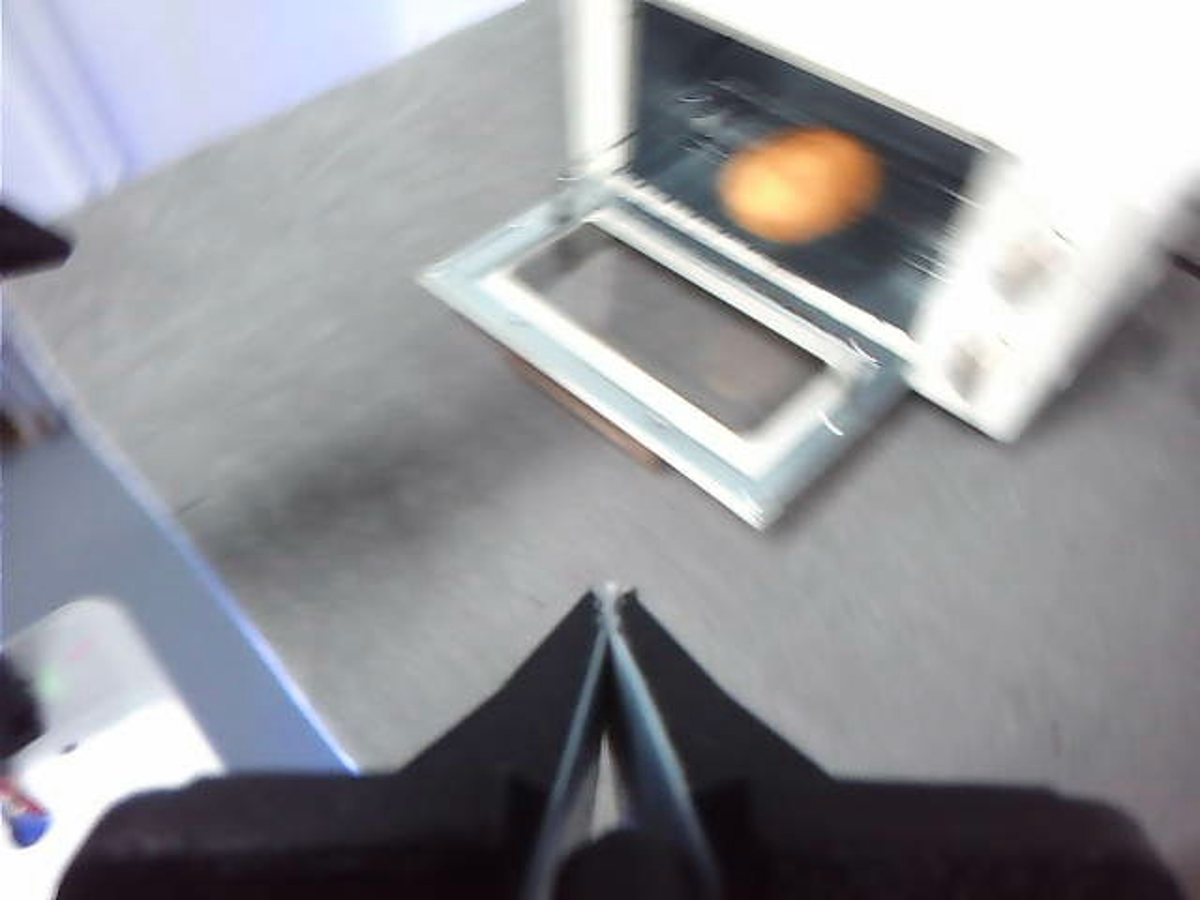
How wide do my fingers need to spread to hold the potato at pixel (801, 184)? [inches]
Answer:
Best guess: 2.7 in.
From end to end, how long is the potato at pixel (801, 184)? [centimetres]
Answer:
9.5 cm or so.
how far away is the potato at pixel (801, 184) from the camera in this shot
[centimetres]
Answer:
It's 50.1 cm away.
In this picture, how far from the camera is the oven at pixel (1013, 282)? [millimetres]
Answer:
Looks like 426 mm.
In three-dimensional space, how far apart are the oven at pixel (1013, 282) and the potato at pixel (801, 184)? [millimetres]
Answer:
138 mm or so.
